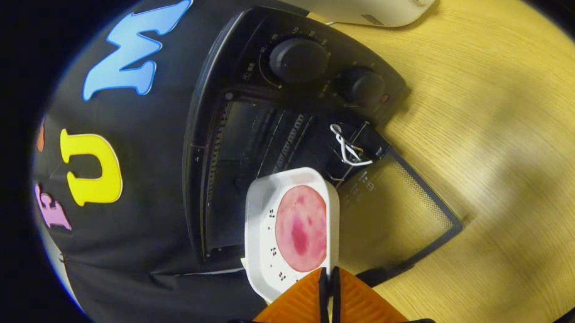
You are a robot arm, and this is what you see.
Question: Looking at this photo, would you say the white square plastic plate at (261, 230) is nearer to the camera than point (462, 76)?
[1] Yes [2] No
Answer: 2

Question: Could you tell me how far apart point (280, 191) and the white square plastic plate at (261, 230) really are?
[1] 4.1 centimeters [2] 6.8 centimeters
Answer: 2

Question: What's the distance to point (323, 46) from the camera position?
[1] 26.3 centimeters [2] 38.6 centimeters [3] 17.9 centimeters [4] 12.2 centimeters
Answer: 4

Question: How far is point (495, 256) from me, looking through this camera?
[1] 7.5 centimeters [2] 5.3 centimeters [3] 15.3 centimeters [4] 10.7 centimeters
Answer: 1

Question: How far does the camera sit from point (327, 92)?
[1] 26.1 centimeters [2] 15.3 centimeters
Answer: 2

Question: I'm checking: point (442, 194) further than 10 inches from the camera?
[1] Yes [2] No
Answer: 2

